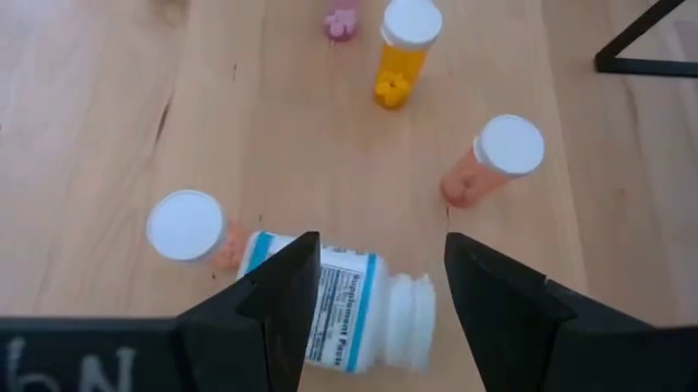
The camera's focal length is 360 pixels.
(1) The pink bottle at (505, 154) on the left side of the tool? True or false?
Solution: false
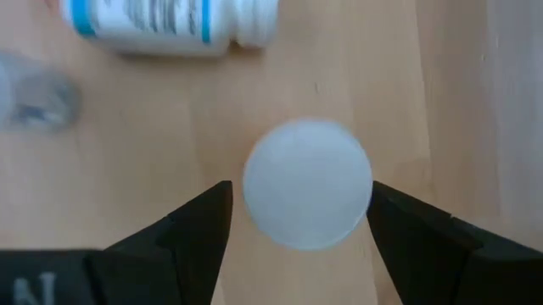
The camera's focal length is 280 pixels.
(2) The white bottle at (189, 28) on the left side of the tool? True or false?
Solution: true
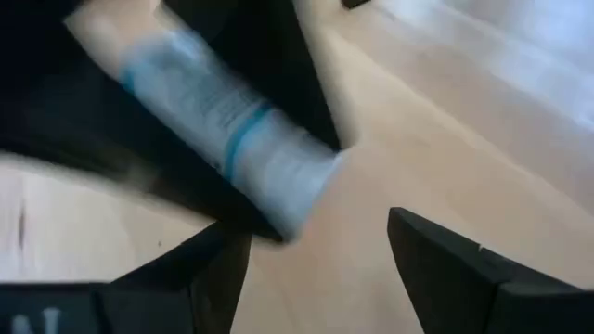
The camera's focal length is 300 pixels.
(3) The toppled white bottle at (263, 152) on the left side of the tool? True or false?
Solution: true
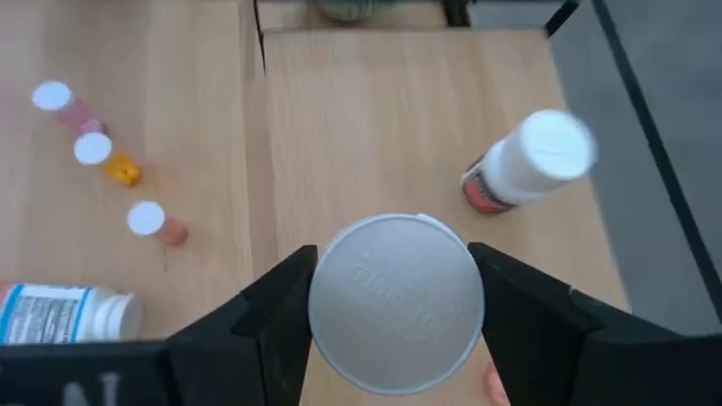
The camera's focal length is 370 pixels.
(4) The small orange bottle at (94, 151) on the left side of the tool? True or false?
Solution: true
